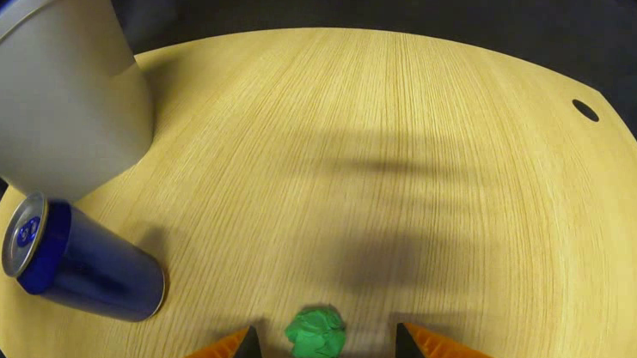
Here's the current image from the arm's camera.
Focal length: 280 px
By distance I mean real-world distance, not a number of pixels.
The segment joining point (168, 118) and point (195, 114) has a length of 4.0 cm.
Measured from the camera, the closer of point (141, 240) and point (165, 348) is point (165, 348).
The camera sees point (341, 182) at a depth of 21.2 cm.
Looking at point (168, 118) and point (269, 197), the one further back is point (168, 118).
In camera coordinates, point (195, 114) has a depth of 28.8 cm.
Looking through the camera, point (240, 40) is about 41.1 cm away.
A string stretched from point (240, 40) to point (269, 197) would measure 36.6 cm.
